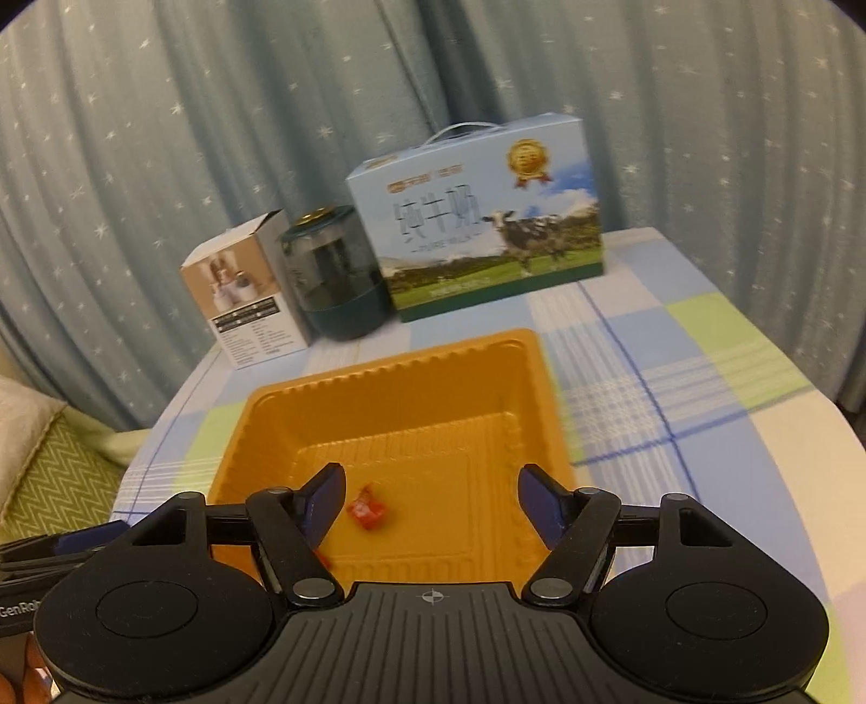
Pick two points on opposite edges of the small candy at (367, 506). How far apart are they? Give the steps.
Physical span ≈ 2.7 cm
Edges: (357, 497), (383, 521)
Span in pixels = √((383 - 357)² + (521 - 497)²) = 35 px
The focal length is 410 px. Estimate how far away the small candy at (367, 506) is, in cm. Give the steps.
Depth = focal length · physical span / span in pixels = 410 · 2.7 / 35 = 31.6 cm
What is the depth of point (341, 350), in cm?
52.0
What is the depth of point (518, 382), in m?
0.314
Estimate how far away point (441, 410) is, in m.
0.348
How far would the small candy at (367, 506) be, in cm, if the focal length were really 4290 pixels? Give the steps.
Depth = focal length · physical span / span in pixels = 4290 · 2.7 / 35 = 330.9 cm
